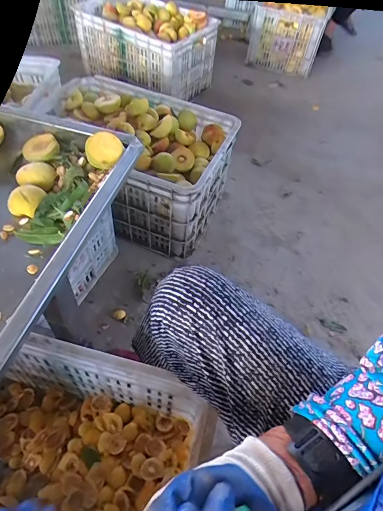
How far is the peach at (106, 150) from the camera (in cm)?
52.3
